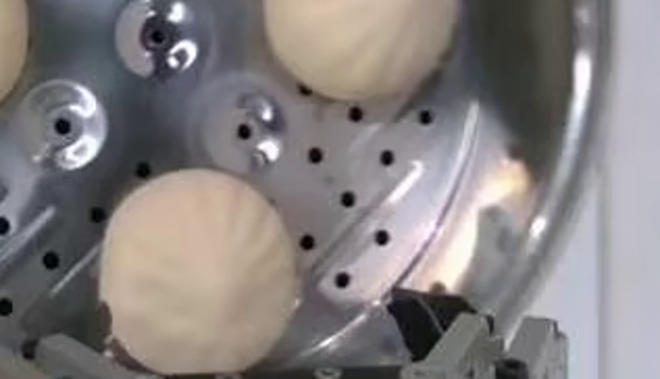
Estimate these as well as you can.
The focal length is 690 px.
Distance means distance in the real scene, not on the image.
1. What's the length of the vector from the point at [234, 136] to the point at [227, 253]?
2.6 inches
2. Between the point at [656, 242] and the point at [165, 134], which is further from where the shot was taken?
the point at [656, 242]
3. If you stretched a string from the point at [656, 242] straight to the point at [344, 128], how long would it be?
13.2 inches
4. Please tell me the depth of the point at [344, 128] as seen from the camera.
11.2 inches
